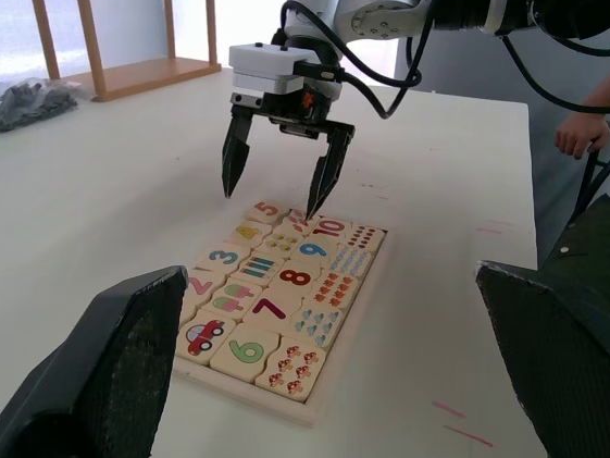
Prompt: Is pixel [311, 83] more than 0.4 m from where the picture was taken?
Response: no

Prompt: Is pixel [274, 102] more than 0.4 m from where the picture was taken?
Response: no

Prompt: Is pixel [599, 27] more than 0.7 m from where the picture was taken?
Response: no

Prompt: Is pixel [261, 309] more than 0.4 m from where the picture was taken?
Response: no

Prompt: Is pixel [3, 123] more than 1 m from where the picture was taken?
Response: no

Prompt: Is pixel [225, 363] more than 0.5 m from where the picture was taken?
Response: no

